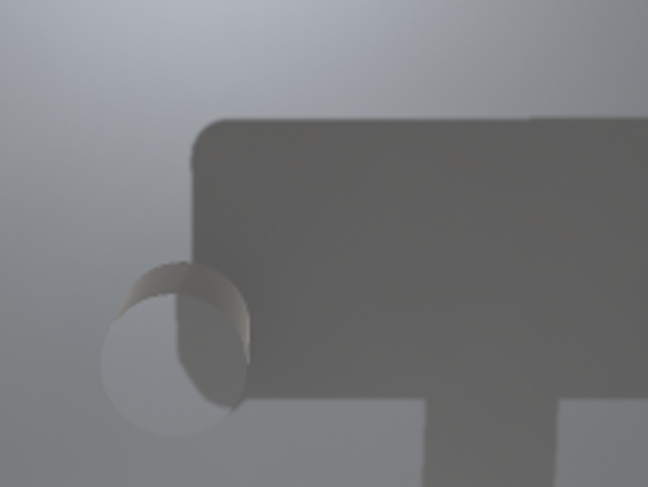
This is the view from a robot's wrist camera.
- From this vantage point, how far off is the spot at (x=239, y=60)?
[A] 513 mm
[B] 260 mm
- [B]
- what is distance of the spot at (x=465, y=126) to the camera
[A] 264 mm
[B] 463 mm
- [A]
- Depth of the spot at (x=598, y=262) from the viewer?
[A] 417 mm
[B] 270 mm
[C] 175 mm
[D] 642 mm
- [B]
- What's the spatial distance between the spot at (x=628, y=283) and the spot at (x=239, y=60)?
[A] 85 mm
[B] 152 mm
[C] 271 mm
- [A]
